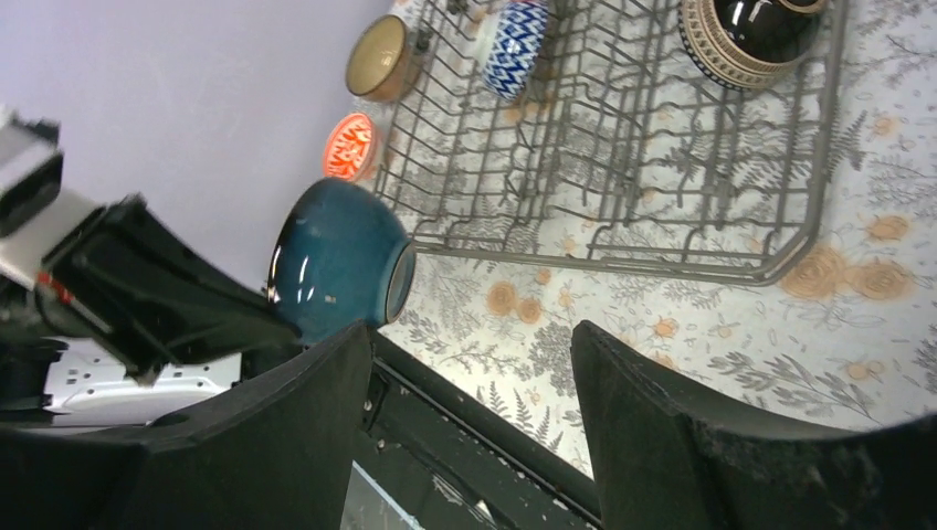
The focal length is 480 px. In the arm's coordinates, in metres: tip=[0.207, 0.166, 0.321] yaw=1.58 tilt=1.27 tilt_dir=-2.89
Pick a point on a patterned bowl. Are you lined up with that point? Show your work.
Patterned bowl: at (512, 28)
Where the gripper would land if it went straight down: (720, 386)
Gap right in the image: about -0.122 m
Gap up in the image: about 0.367 m
Image right, in the arm's axes = (cos(yaw), sin(yaw)) = (cos(1.58), sin(1.58)) = (-0.009, 1.000)
Image up, in the arm's axes = (-sin(yaw), cos(yaw)) = (-1.000, -0.009)
Move = gap right * image right + gap up * image up = -0.122 * (-0.009, 1.000) + 0.367 * (-1.000, -0.009) = (-0.366, -0.125) m
New position = tip + move = (0.207, 0.166) + (-0.366, -0.125) = (-0.159, 0.041) m
Length of the move = sqrt((-0.366)^2 + (-0.125)^2) = 0.387 m
Lined up (within 0.02 m)? 0.387 >= 0.02, so no
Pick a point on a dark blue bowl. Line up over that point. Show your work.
Dark blue bowl: at (343, 264)
Where the gripper would land if it went straight down: (720, 386)
Gap right in the image: about -0.144 m
Gap up in the image: about 0.067 m
Image right, in the arm's axes = (cos(yaw), sin(yaw)) = (cos(1.58), sin(1.58)) = (-0.009, 1.000)
Image up, in the arm's axes = (-sin(yaw), cos(yaw)) = (-1.000, -0.009)
Move = gap right * image right + gap up * image up = -0.144 * (-0.009, 1.000) + 0.067 * (-1.000, -0.009) = (-0.066, -0.145) m
New position = tip + move = (0.207, 0.166) + (-0.066, -0.145) = (0.141, 0.021) m
Length of the move = sqrt((-0.066)^2 + (-0.145)^2) = 0.159 m
Already lined up (within 0.02 m)? 0.159 >= 0.02, so no
